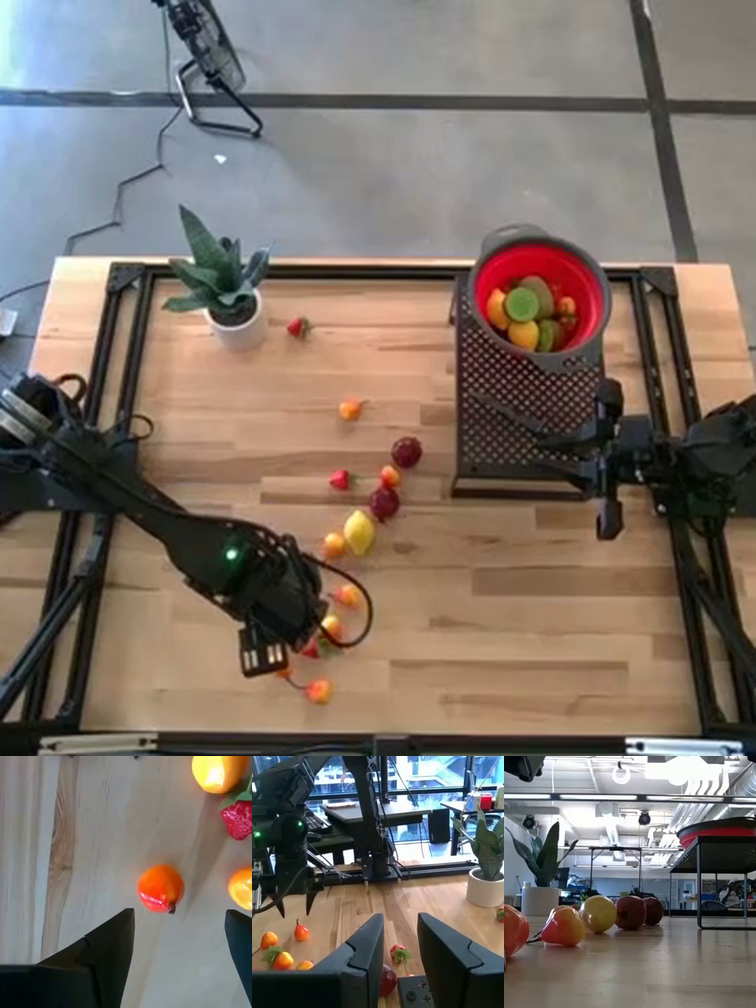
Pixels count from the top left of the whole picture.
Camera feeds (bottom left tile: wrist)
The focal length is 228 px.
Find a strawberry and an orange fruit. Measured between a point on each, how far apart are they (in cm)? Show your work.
Strawberry: pixel (247, 815), depth ~ 13.4 cm
Orange fruit: pixel (161, 888), depth ~ 14.3 cm
Offset across the image ~ 6.7 cm
Depth offset = 14.3 - 13.4 = 0.9 cm
Total distance = sqrt(offset across the image**2 + depth offset**2) = sqrt(6.7**2 + 0.9**2) = 6.8 cm
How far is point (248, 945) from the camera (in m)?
0.08
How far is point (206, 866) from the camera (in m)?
0.17
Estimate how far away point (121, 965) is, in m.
0.09
